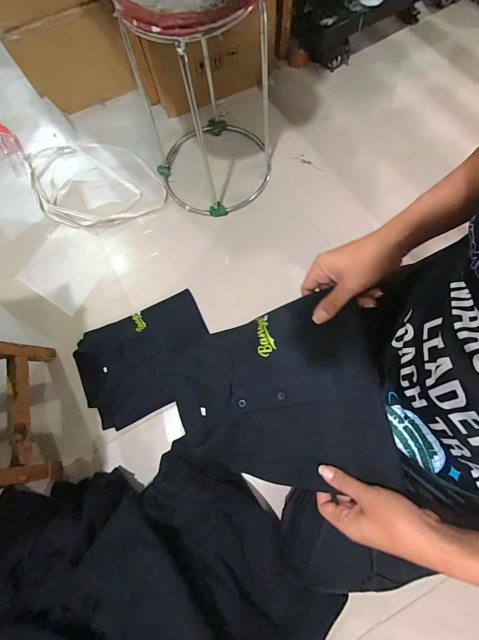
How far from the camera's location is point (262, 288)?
81.7 centimetres

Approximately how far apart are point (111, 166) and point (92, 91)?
14.40 inches

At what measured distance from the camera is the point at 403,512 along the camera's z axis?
0.32 metres

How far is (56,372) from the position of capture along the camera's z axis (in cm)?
79.4

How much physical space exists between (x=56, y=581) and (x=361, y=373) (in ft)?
2.34

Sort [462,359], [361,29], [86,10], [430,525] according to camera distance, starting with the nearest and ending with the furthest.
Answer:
[462,359] < [430,525] < [86,10] < [361,29]

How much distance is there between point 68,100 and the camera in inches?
42.09

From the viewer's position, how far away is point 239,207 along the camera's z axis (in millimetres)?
894

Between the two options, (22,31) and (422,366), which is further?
(22,31)

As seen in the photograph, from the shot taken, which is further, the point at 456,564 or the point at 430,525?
the point at 430,525

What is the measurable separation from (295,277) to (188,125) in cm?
70.3

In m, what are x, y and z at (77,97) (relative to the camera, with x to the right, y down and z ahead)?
(-0.598, -0.820, 1.065)

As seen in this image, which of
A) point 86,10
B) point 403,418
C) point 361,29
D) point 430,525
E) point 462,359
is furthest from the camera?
point 361,29

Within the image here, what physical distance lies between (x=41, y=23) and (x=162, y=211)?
1.945ft

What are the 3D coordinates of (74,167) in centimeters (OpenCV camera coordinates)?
(-53.9, -49.7, 94.2)

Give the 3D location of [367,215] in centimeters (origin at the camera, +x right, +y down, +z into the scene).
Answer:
(38.1, -31.1, 86.1)

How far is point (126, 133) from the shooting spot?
95.5cm

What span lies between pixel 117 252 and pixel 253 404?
67.4 centimetres

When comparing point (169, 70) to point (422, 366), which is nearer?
point (422, 366)

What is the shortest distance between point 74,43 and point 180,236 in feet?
2.22

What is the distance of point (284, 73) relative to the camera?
101.3 cm

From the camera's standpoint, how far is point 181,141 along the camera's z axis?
0.90 metres

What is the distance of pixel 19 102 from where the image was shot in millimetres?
994
